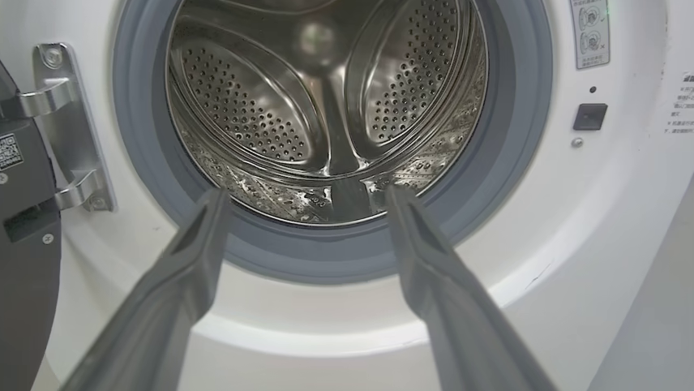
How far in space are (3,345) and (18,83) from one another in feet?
0.62

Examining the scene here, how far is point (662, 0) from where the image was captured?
0.900ft

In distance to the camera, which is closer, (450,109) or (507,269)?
(507,269)

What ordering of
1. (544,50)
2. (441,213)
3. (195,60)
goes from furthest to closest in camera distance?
1. (195,60)
2. (441,213)
3. (544,50)

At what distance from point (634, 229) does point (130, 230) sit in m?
0.46

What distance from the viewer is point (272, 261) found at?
15.19 inches

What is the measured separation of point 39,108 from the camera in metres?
0.26

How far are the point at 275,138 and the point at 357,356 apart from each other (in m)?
0.44

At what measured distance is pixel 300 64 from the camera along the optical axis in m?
0.67

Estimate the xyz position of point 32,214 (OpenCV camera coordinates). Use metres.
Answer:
(-0.228, 0.015, 0.270)

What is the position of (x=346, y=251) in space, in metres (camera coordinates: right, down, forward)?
(-0.002, 0.057, 0.413)

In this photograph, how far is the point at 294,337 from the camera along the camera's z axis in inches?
16.97

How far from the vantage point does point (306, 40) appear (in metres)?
0.65

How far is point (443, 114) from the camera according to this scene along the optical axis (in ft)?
2.38

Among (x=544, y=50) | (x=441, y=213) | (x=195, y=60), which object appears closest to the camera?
(x=544, y=50)

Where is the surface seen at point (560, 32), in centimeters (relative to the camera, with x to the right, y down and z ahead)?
(15.7, -12.0, 29.8)

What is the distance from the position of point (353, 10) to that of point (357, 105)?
163 millimetres

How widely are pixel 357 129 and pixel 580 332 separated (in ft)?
1.53

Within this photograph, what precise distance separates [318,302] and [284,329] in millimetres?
51

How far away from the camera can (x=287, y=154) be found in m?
0.76

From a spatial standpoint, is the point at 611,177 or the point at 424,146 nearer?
the point at 611,177

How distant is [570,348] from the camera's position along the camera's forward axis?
45.6 centimetres

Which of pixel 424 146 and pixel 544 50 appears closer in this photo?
pixel 544 50
